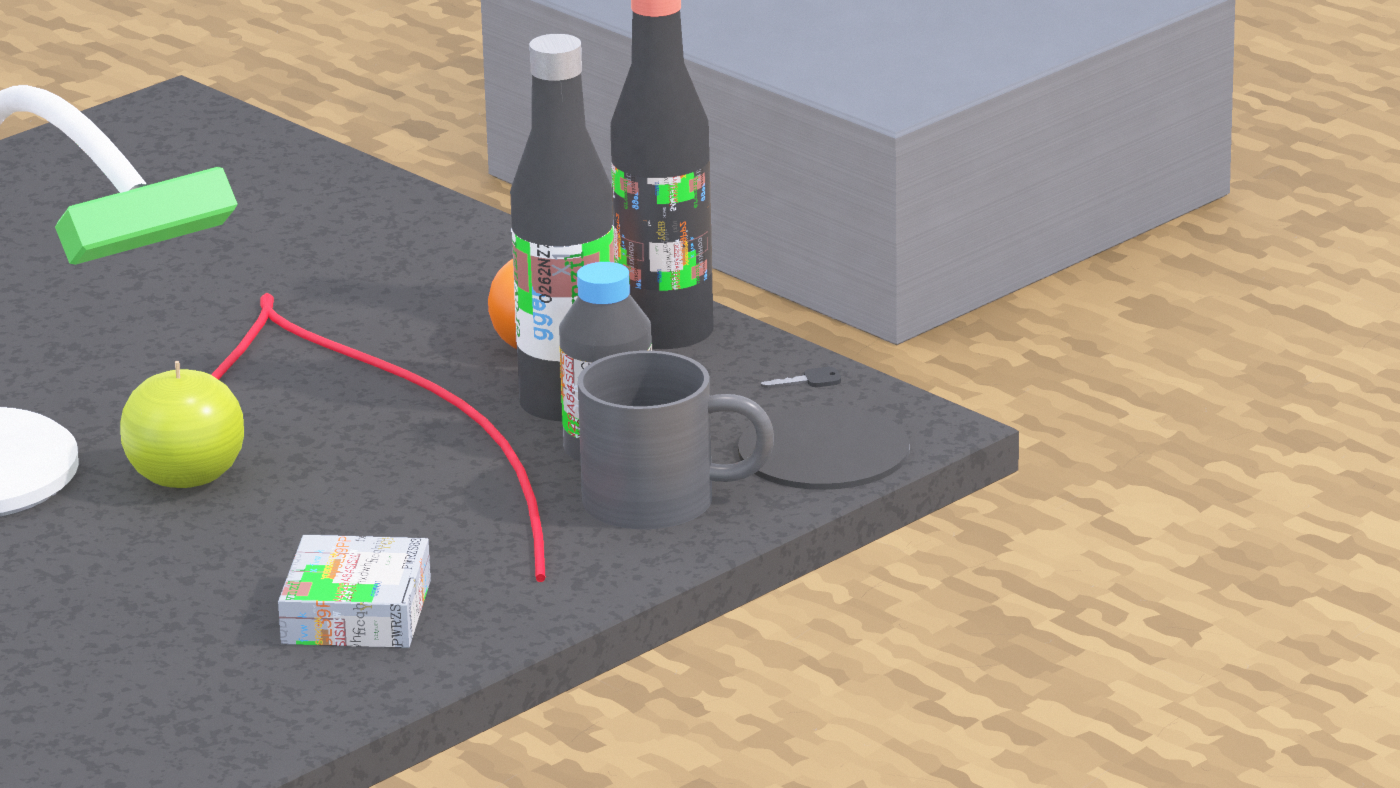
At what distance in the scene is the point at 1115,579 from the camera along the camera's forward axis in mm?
4004

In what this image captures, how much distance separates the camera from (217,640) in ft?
8.718

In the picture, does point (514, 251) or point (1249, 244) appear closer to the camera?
point (514, 251)

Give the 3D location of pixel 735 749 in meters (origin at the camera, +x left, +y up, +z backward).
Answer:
(-0.028, -0.277, -3.771)

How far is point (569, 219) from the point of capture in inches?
111.39

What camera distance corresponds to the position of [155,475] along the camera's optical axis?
110.14 inches

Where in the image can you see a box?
(354,591)

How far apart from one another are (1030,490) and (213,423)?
4.840 ft

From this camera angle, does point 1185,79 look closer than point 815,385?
No

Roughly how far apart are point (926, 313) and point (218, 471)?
169.2cm

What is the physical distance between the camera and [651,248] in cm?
294.3

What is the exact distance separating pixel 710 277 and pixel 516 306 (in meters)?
0.153

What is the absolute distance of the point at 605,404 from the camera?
8.970 feet

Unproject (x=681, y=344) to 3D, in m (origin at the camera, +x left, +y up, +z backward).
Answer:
(0.011, 0.030, -2.974)

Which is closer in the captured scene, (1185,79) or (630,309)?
(630,309)

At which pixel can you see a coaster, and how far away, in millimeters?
(829, 447), 2840 millimeters

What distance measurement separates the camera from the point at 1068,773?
372.7cm

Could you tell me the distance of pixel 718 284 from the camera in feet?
14.884

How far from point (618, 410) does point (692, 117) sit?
0.854ft
